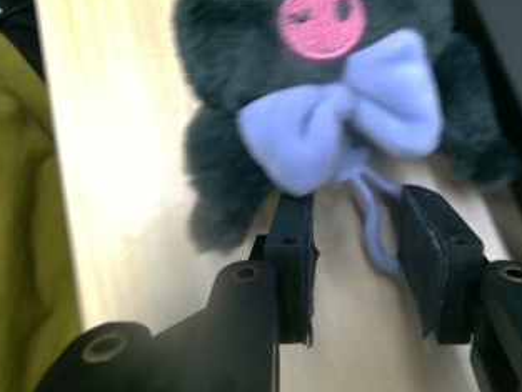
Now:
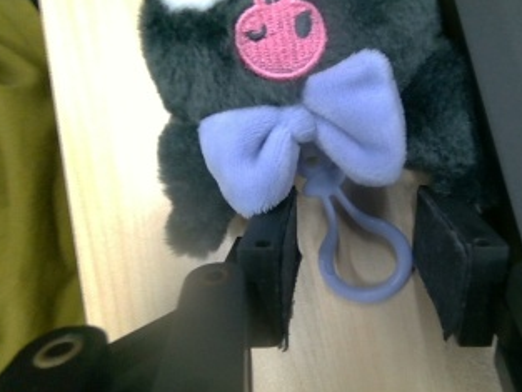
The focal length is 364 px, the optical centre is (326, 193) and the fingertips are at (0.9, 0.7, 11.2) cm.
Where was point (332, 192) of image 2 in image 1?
[363, 173]
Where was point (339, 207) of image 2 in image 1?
[373, 186]
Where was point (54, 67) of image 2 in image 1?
[52, 78]
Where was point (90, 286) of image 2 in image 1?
[91, 301]
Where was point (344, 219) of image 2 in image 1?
[379, 196]
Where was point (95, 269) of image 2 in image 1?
[98, 282]
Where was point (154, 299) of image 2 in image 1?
[167, 305]
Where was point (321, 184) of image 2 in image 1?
[351, 166]
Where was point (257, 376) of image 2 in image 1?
[283, 372]
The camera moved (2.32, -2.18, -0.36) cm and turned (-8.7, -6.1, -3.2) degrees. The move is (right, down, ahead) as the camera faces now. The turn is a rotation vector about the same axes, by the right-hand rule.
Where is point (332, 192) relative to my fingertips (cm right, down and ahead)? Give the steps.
Same point in image 1: (363, 173)
Lens distortion: small
Corrected for the turn = (363, 173) rotated by (8.7, 6.1, 3.2) degrees = (407, 119)
Disparity in x = 407 - 332 = 75 px
Pixels from centre = 407 - 326 = 81 px
Depth = (focal length × move right - pixels from centre × move ahead) / disparity = (364 × 2.32 - 81 × (-0.36)) / 75 = (844.48 - (-29.16)) / 75 = 873.64 / 75 = 11.6 cm
Right of the camera = (x - centre x) × depth / focal length = (332 - 326) × 11.6 / 364 = 0.2 cm
Down from the camera = (y - centre y) × depth / focal length = (192 - 193) × 11.6 / 364 = 0.0 cm
From the fingertips = (right, down, depth) - fingertips = (0.2, 0.0, 11.6) - (0.9, 0.7, 11.2) = (-0.7, -0.7, 0.4) cm
Would closing now pinch that exact spot? maybe
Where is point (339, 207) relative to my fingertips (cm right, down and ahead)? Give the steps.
Same point in image 1: (373, 186)
Lens distortion: small
Corrected for the turn = (373, 186) rotated by (8.7, 6.1, 3.2) degrees = (416, 133)
Disparity in x = 416 - 339 = 77 px
Pixels from centre = 416 - 326 = 90 px
Depth = (focal length × move right - pixels from centre × move ahead) / disparity = (364 × 2.32 - 90 × (-0.36)) / 77 = (844.48 - (-32.4)) / 77 = 876.88 / 77 = 11.4 cm
Right of the camera = (x - centre x) × depth / focal length = (339 - 326) × 11.4 / 364 = 0.4 cm
Down from the camera = (y - centre y) × depth / focal length = (207 - 193) × 11.4 / 364 = 0.4 cm
From the fingertips = (right, down, depth) - fingertips = (0.4, 0.4, 11.4) - (0.9, 0.7, 11.2) = (-0.5, -0.3, 0.2) cm
Would closing now pinch that exact spot? yes
